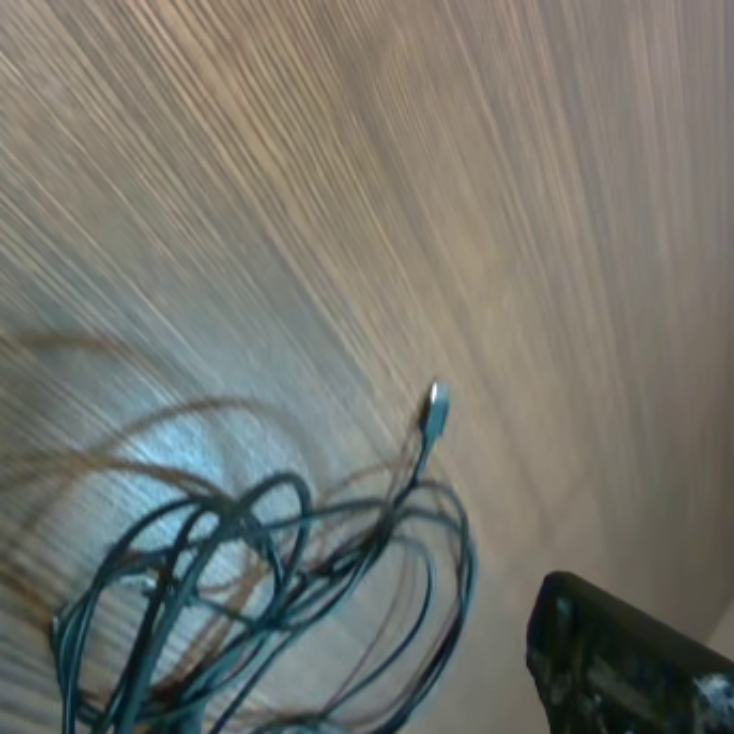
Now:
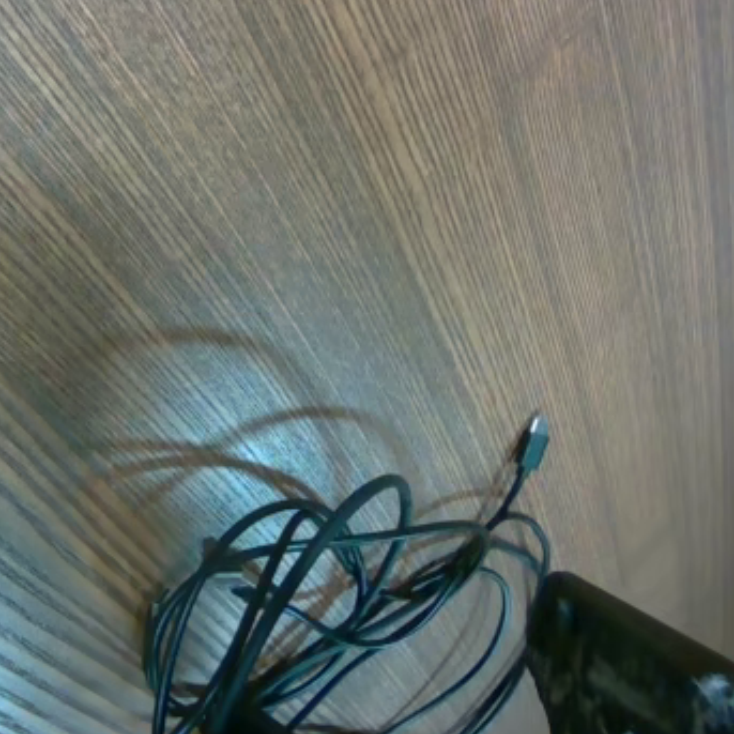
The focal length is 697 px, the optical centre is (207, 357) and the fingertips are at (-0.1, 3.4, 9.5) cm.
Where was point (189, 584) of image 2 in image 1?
[89, 591]
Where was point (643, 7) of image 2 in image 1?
out of view
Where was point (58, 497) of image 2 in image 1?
out of view
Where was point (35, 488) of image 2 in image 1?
out of view
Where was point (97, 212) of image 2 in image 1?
out of view
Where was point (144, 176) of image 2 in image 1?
out of view
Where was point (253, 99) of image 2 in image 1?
[85, 102]
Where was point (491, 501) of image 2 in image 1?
[401, 472]
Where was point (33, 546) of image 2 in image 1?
out of view
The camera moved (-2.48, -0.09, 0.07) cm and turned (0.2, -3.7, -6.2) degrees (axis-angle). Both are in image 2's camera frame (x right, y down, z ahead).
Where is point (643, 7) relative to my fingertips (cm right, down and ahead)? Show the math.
In image 1: out of view, so can't triangulate
Depth by eye ~ 24.2 cm
Right of the camera ~ 15.4 cm
Down from the camera ~ -12.3 cm
Offset = (right, down, depth) - fingertips = (15.4, -12.3, 24.2) - (-0.1, 3.4, 9.5) = (15.5, -15.7, 14.7) cm
Between the fingers? no
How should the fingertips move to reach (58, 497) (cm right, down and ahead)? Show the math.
In image 1: out of view, so can't triangulate
Depth by eye ~ 19.9 cm
Right of the camera = (x - centre x) * depth / focal length = (58 - 207) * 19.9 / 697 = -4.3 cm
Down from the camera = (y - centre y) * depth / focal length = (497 - 357) * 19.9 / 697 = 4.0 cm
Offset = (right, down, depth) - fingertips = (-4.3, 4.0, 19.9) - (-0.1, 3.4, 9.5) = (-4.2, 0.6, 10.4) cm
Between the fingers? no
